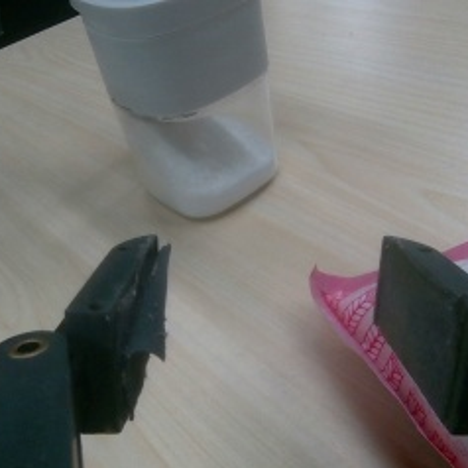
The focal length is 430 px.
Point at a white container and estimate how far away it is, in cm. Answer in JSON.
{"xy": [179, 48], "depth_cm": 17.5}
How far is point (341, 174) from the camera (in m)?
0.254
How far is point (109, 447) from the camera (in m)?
0.163
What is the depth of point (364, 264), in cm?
20.5
